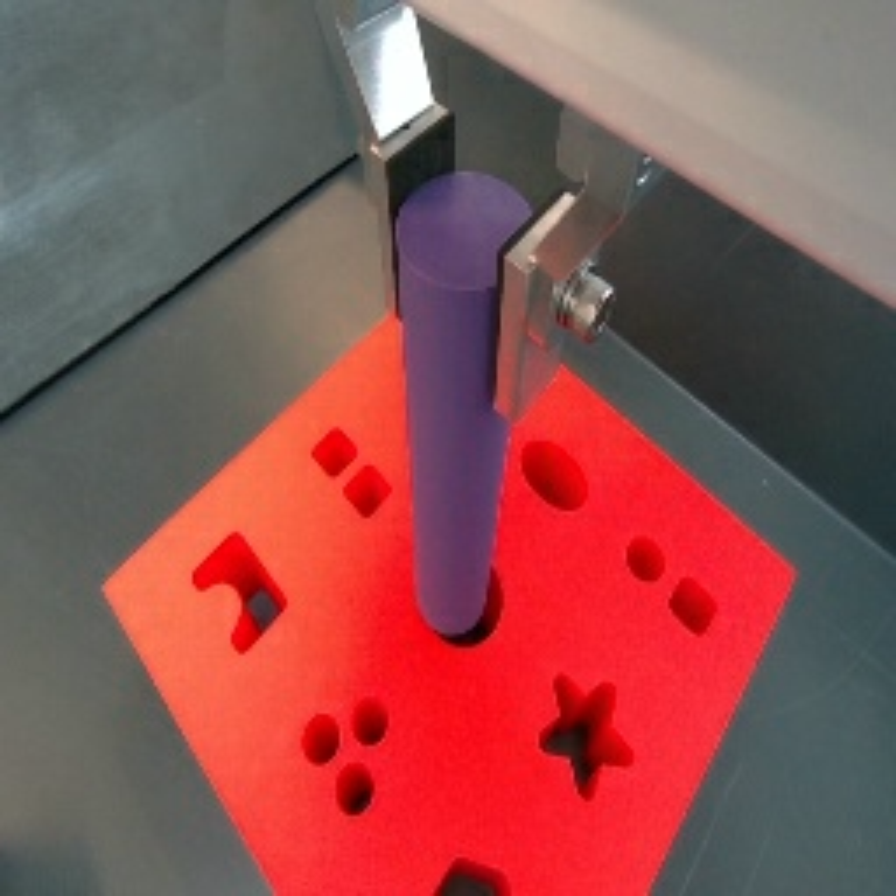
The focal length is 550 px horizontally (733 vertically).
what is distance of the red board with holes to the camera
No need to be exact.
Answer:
About 25 cm.
